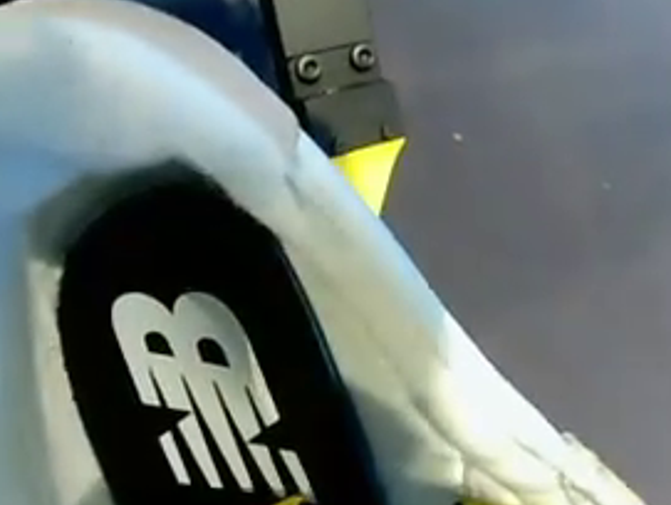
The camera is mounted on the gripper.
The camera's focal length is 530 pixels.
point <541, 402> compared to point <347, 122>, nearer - point <347, 122>
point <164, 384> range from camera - 4 inches
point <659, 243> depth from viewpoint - 7 inches
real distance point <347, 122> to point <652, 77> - 7 inches
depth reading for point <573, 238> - 7 inches
